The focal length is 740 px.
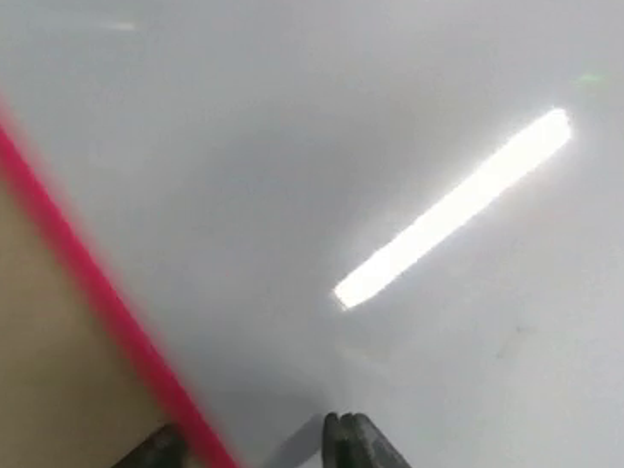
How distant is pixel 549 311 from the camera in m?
0.165

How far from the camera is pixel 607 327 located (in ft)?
0.563

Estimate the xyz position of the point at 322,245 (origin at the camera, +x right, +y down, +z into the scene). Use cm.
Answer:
(0.2, 0.2, 14.5)

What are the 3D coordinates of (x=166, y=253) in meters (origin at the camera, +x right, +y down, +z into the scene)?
(-0.027, 0.004, 0.136)

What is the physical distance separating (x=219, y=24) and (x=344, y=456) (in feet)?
0.259

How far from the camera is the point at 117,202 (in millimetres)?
132

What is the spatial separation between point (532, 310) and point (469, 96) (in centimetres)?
5.0

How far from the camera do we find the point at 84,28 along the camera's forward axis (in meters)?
0.125

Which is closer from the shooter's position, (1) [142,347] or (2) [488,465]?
(1) [142,347]

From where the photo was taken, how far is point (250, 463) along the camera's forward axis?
150 mm

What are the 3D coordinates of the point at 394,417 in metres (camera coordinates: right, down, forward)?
(0.018, 0.040, 0.158)

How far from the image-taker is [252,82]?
0.135 meters

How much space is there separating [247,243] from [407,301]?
0.121ft

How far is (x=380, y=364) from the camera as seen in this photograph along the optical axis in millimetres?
154

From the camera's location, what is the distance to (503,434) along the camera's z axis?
0.168 metres

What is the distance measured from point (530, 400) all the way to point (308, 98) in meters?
0.087

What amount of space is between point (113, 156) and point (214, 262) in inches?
1.04

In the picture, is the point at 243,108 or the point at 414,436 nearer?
the point at 243,108

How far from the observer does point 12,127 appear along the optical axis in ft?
0.409

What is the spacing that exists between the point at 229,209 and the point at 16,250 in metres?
0.039
